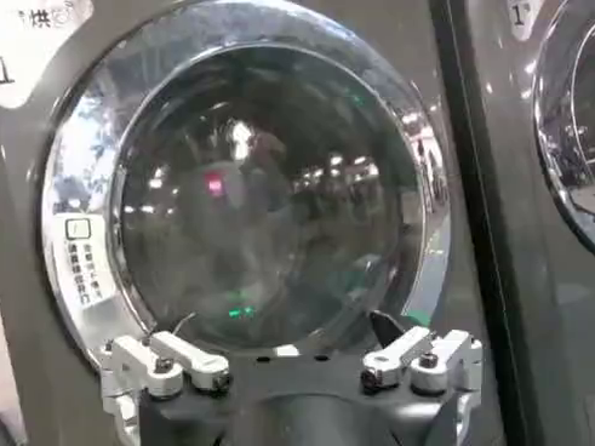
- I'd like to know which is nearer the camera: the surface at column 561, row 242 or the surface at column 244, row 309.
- The surface at column 244, row 309
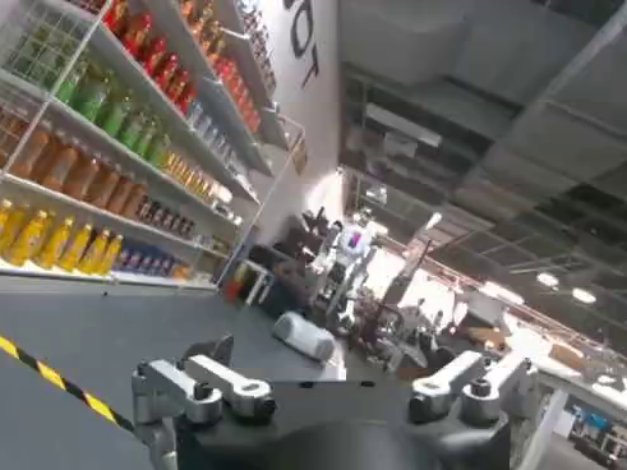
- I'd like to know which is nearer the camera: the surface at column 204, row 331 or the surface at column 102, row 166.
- The surface at column 102, row 166
